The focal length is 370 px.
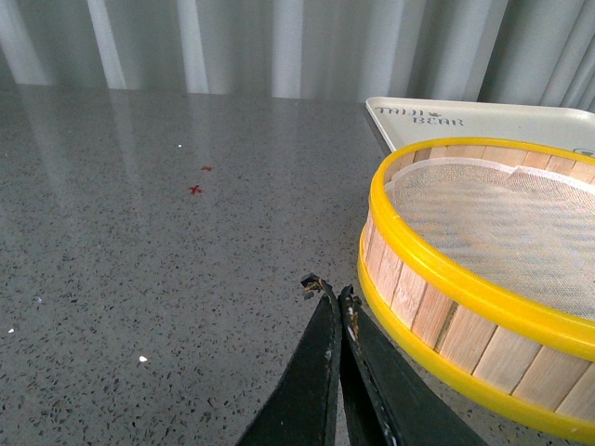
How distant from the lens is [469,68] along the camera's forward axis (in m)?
0.593

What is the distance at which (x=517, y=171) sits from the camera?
1.041 feet

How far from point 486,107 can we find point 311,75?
30.1 cm

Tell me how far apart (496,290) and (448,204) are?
14.6 centimetres

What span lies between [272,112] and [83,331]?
433 millimetres

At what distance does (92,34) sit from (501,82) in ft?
2.247

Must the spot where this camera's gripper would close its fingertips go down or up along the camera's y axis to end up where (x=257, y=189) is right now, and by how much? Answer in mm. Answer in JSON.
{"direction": "up", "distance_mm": 57}

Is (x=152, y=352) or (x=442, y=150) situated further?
(x=442, y=150)

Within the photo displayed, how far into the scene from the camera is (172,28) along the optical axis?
22.99 inches

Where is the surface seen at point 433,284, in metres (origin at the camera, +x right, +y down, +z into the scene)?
(0.065, 0.027, 0.177)

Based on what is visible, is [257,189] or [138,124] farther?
[138,124]

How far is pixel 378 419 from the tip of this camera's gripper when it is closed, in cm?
4.0

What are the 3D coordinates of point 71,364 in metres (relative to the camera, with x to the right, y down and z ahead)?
(-0.118, 0.071, 0.192)

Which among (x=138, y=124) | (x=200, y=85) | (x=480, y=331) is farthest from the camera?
(x=200, y=85)

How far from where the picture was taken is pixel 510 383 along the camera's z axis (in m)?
0.170

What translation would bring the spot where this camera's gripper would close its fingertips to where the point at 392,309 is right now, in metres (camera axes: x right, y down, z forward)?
(0.044, 0.027, 0.108)

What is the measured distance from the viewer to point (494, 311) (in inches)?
6.23

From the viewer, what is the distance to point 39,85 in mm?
632

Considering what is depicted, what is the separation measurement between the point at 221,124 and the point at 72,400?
397 millimetres

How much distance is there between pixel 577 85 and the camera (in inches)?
24.31

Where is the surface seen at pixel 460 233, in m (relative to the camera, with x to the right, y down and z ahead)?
(0.116, 0.003, 0.263)

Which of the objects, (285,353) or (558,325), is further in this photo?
(285,353)

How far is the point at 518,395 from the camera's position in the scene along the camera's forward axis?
6.72 inches

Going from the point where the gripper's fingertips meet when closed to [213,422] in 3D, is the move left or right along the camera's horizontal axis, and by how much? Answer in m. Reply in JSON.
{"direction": "left", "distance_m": 0.049}

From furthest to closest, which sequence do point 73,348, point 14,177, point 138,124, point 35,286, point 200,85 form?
point 200,85, point 138,124, point 14,177, point 35,286, point 73,348

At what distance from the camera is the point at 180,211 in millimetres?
318

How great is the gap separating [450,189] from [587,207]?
0.106 meters
